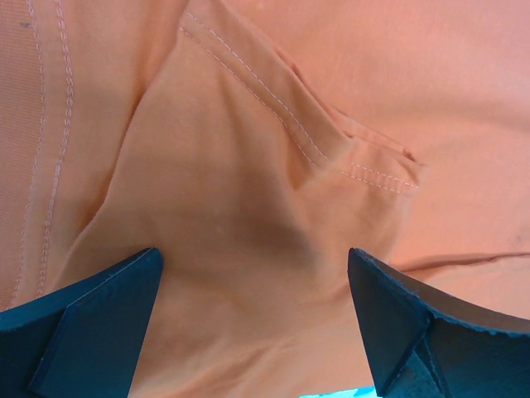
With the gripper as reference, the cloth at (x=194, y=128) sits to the left.
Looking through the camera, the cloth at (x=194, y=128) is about 13.0 cm away.
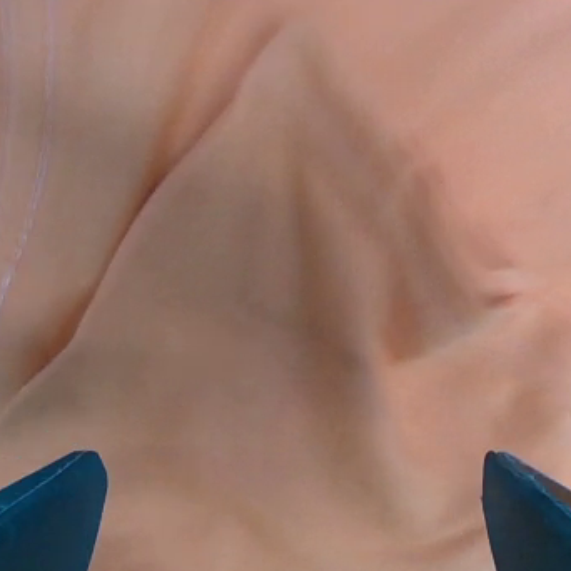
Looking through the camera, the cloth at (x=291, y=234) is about 16.8 cm away.
